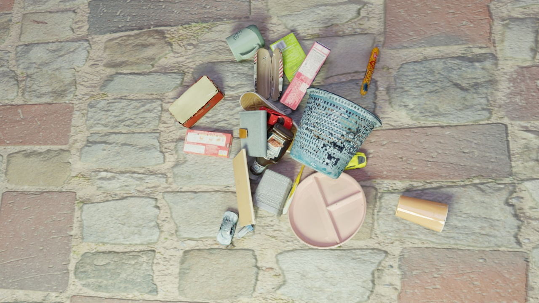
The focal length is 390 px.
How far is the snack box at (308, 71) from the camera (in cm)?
116.1
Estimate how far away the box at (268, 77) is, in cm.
119.4
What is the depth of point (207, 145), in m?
1.220
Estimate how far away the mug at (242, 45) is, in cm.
122.3
